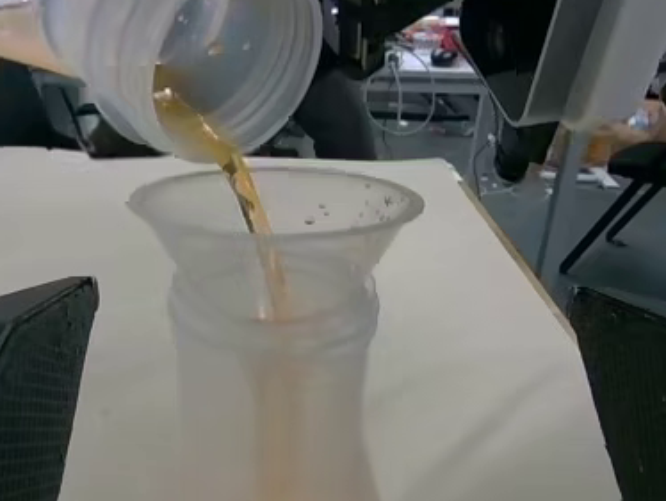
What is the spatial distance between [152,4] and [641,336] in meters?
0.114

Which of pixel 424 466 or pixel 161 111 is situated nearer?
pixel 161 111

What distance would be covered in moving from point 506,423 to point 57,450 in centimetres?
26.7

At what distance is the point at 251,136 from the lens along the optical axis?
0.566 ft

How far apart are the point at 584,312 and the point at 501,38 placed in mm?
75

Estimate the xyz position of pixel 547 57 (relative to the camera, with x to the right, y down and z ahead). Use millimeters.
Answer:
(40, -36, 135)

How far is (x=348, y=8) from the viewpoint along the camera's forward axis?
16.8 centimetres

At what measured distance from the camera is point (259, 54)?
165 mm

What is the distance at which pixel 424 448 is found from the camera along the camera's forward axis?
0.978ft

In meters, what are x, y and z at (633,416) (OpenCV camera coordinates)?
(0.036, 0.020, 0.087)

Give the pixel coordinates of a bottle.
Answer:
(271, 457)

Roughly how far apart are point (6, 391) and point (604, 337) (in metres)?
0.073

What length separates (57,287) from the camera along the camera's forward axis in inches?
3.72

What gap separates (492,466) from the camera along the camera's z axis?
292 millimetres

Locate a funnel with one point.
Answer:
(275, 225)

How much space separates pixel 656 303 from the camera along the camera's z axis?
3.50 inches

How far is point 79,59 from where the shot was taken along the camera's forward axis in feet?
0.507

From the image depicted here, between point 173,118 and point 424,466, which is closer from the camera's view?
point 173,118
